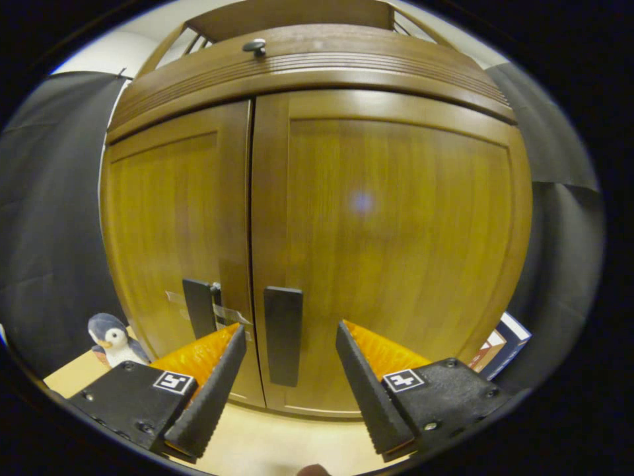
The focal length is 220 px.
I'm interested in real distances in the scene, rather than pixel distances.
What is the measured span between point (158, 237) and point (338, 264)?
199 mm

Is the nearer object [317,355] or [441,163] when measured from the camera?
[441,163]

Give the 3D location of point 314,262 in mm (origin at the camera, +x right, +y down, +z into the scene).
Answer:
(-1, 23, 175)

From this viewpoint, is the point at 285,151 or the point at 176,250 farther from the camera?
the point at 176,250

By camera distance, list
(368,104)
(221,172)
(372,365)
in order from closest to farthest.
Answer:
1. (372,365)
2. (368,104)
3. (221,172)

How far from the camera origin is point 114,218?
20.1 cm

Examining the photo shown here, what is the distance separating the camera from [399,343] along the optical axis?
181 millimetres

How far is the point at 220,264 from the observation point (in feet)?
0.630

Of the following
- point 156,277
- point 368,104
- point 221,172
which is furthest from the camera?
point 156,277

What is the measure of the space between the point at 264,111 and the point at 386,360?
0.216 meters

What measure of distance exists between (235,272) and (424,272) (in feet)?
0.553

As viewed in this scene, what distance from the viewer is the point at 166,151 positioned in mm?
170

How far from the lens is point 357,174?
15.4 cm

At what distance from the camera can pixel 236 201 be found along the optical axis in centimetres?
17.5

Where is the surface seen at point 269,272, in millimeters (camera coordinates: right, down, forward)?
(-41, 35, 184)

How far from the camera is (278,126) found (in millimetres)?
153

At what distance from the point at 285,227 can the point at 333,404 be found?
287 mm

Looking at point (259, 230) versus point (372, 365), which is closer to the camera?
point (372, 365)

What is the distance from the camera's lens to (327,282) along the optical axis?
0.177 meters

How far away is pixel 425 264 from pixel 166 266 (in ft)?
0.877

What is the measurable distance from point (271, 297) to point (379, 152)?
149 mm

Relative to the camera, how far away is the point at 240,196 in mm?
173

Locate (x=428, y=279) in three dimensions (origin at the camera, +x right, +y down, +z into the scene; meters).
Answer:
(0.096, 0.038, 0.163)
